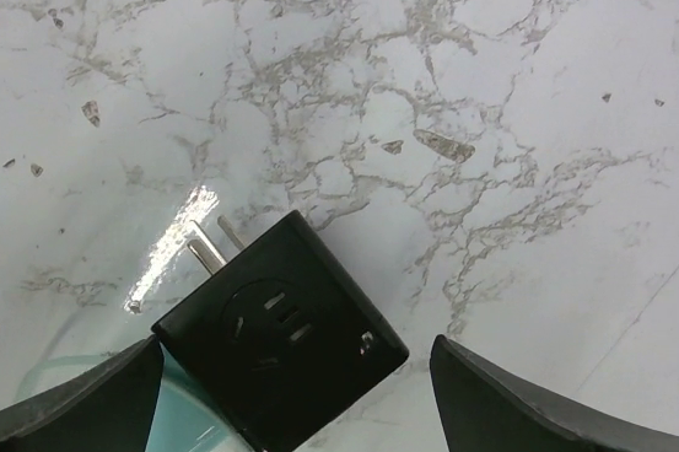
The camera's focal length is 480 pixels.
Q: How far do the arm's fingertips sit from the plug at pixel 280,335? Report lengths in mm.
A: about 7 millimetres
